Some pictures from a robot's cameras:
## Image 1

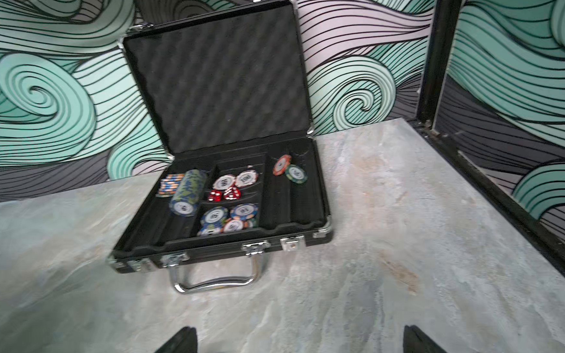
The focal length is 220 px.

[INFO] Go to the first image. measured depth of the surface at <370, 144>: 14.1 inches
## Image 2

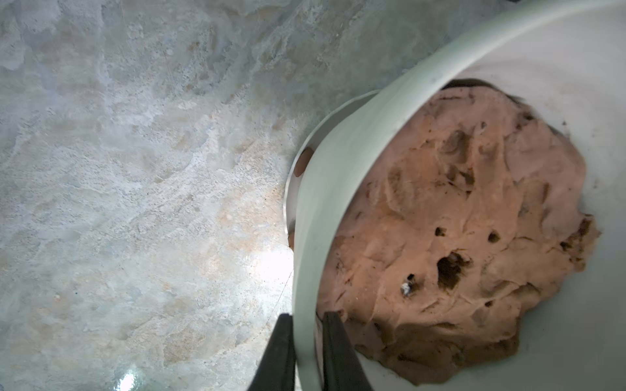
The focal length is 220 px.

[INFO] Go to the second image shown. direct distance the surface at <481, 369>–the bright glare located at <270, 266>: 7.6 inches
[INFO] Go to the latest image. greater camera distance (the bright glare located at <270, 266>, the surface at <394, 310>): the bright glare located at <270, 266>
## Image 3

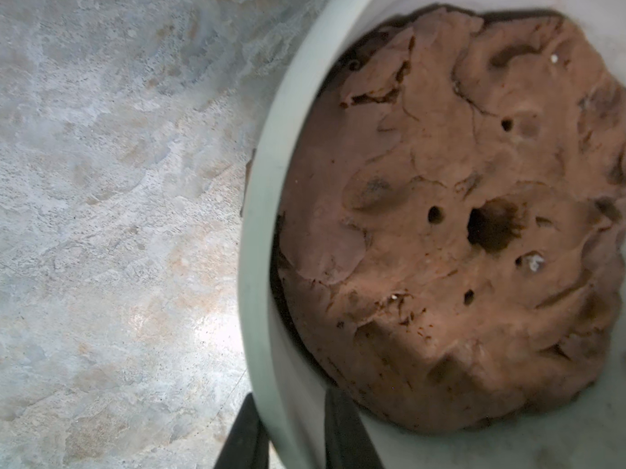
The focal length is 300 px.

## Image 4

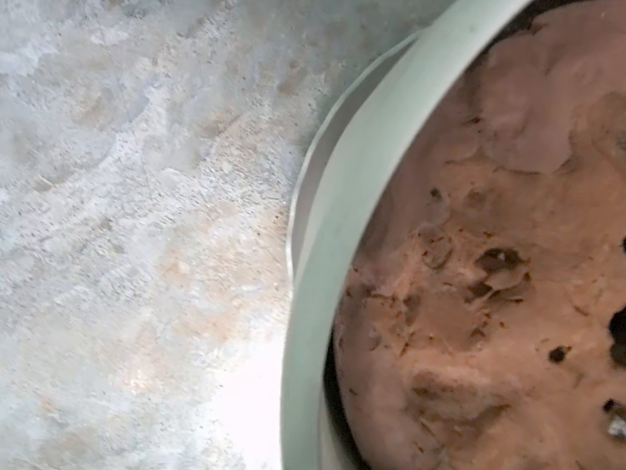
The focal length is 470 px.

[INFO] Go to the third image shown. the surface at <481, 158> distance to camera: 4.6 inches
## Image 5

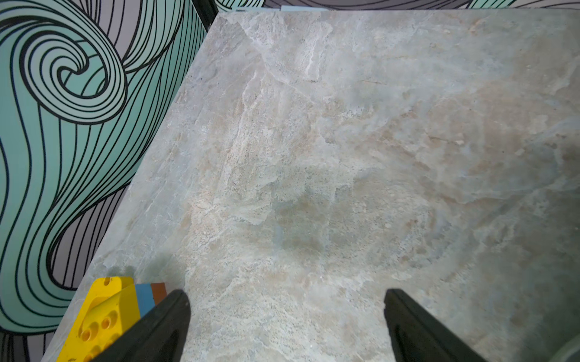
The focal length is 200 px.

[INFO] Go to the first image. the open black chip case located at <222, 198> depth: 13.1 inches
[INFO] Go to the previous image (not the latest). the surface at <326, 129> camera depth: 9.6 inches
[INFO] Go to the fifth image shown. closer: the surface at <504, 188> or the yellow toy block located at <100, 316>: the yellow toy block located at <100, 316>
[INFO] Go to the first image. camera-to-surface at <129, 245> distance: 12.0 inches
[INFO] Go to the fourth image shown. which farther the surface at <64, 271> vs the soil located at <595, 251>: the surface at <64, 271>
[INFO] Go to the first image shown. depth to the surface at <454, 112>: 15.5 inches
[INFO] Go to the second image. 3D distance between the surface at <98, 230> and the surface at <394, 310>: 11.4 inches
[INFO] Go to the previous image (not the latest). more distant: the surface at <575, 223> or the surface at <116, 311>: the surface at <116, 311>
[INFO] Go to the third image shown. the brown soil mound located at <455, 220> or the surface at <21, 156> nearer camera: the brown soil mound located at <455, 220>
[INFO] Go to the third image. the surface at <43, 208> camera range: 8.3 inches
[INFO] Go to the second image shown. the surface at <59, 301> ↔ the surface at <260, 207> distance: 9.7 inches
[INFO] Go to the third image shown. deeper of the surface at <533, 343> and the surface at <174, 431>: the surface at <174, 431>
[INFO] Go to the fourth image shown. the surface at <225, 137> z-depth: 9.7 inches
